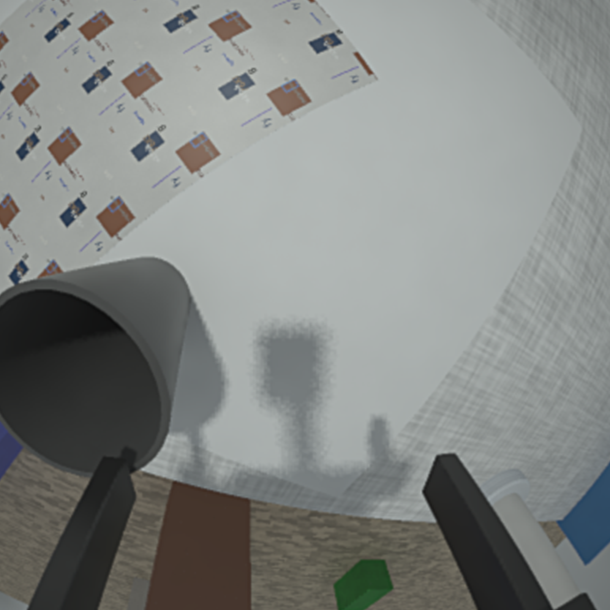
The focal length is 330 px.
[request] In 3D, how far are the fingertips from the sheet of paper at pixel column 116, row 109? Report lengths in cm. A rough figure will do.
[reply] 21
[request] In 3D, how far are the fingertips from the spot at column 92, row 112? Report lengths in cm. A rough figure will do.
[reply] 22
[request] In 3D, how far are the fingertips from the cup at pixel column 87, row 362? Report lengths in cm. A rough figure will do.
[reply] 12
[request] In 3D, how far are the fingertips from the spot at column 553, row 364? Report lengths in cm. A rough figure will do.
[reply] 29
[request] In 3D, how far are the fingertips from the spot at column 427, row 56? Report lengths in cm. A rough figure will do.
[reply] 25
